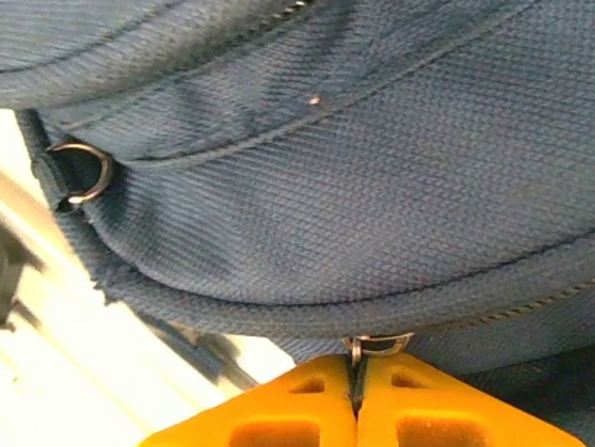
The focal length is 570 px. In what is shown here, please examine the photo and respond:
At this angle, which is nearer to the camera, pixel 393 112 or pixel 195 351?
pixel 393 112

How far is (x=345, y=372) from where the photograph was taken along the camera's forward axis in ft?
0.279

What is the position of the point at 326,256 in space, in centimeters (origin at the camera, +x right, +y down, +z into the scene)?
(0.4, 0.5, 8.3)

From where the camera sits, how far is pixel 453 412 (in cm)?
7.2

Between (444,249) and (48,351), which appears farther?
(48,351)

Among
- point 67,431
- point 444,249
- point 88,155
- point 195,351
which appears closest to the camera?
point 444,249

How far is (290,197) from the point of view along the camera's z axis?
0.084 m

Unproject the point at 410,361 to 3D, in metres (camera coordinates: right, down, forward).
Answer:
(0.017, 0.021, 0.087)

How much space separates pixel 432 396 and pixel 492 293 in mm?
16

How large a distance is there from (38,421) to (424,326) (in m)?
0.305

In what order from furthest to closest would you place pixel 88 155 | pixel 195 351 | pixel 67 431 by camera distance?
pixel 67 431 → pixel 195 351 → pixel 88 155

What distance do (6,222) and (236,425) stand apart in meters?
0.292

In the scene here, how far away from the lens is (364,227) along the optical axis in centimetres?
8.0

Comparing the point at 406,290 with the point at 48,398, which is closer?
the point at 406,290

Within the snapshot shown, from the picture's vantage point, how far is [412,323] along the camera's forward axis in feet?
0.259

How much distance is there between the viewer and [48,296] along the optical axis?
312 millimetres

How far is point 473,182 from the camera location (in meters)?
0.074

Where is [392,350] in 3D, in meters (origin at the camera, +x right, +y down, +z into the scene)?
(0.014, 0.019, 0.087)

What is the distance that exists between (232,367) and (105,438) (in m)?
0.093

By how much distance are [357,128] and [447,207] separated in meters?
0.017

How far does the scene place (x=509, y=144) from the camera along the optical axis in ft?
0.234

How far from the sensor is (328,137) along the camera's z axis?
0.264 ft

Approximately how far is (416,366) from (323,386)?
0.049 feet
